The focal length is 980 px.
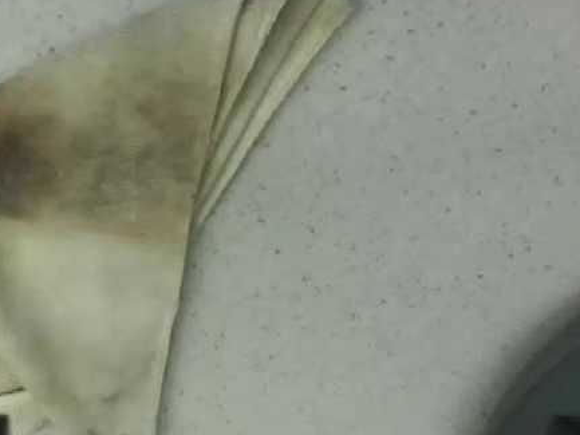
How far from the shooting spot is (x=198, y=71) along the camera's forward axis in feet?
1.18

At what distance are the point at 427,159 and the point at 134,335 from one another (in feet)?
0.47

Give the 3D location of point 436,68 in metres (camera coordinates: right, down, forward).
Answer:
(0.052, -0.054, 0.394)

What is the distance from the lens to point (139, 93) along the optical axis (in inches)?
14.35

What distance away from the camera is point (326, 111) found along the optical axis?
1.304ft

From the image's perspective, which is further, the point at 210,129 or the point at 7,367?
the point at 7,367

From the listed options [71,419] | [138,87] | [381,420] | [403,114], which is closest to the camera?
[138,87]

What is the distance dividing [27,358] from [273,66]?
16.3cm

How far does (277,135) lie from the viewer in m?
0.40

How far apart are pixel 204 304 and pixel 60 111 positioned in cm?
11.8

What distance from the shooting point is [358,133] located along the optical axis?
15.90 inches

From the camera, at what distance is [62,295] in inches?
16.03

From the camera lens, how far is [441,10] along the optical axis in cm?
38.3

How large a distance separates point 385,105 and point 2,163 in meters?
0.15

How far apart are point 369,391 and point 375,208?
101mm

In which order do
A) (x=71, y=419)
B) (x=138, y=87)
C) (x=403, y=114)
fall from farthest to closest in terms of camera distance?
(x=71, y=419)
(x=403, y=114)
(x=138, y=87)

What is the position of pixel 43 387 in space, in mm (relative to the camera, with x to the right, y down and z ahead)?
(-110, 76, 427)

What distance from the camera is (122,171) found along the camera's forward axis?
37.9 cm

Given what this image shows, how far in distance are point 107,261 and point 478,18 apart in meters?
0.17

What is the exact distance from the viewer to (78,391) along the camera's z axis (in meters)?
0.44

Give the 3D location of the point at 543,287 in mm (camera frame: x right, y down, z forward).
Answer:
(106, 31, 454)

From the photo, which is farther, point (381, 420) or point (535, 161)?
point (381, 420)
